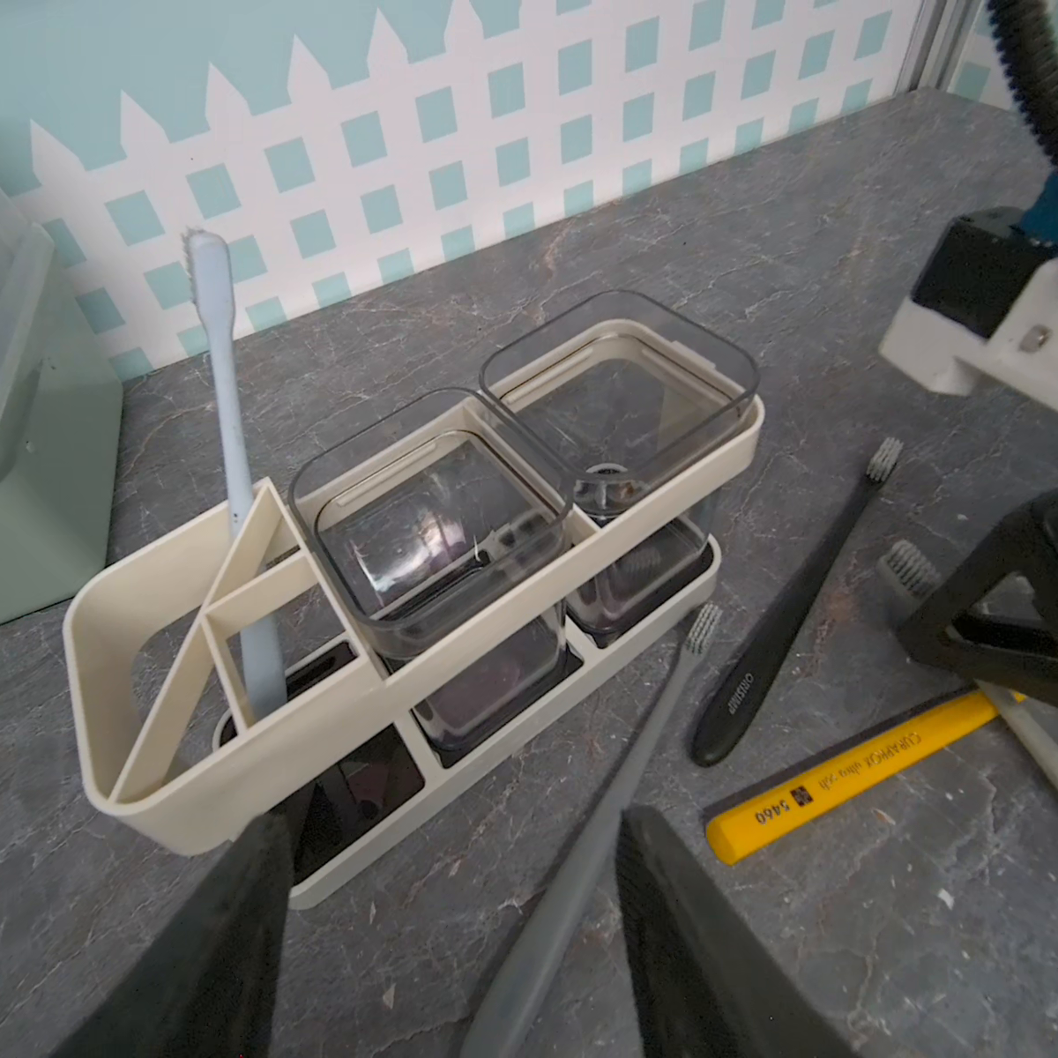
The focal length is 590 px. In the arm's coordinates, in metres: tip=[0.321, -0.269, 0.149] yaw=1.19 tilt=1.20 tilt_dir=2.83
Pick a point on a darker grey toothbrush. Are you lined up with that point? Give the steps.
Darker grey toothbrush: at (565, 904)
Where the gripper would land if it went straight down: (521, 965)
Offset right in the picture ≈ 0.017 m
Offset up in the picture ≈ 0.015 m
Picture right, in the arm's axes = (cos(yaw), sin(yaw)) = (cos(1.19), sin(1.19)) = (0.372, 0.928)
Picture up, in the arm's axes = (-sin(yaw), cos(yaw)) = (-0.928, 0.372)
Move = offset right × picture right + offset up × picture up = 0.017 × (0.372, 0.928) + 0.015 × (-0.928, 0.372) = (-0.008, 0.021) m
Goal = tip + move = (0.321, -0.269) + (-0.008, 0.021) = (0.313, -0.248) m
Distance to move = √((-0.008)² + 0.021²) = 0.022 m
Lined up (within 0.02 m)? 0.022 ≥ 0.02, so no
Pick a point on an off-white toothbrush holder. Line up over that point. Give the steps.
Off-white toothbrush holder: at (420, 681)
Where the gripper would land if it went straight down: (521, 965)
Offset right in the picture ≈ -0.017 m
Offset up in the picture ≈ 0.050 m
Picture right, in the arm's axes = (cos(yaw), sin(yaw)) = (cos(1.19), sin(1.19)) = (0.372, 0.928)
Picture up, in the arm's axes = (-sin(yaw), cos(yaw)) = (-0.928, 0.372)
Move = offset right × picture right + offset up × picture up = -0.017 × (0.372, 0.928) + 0.050 × (-0.928, 0.372) = (-0.053, 0.003) m
Goal = tip + move = (0.321, -0.269) + (-0.053, 0.003) = (0.268, -0.266) m
Distance to move = √((-0.053)² + 0.003²) = 0.053 m
Lined up already (within 0.02 m)? 0.053 ≥ 0.02, so no
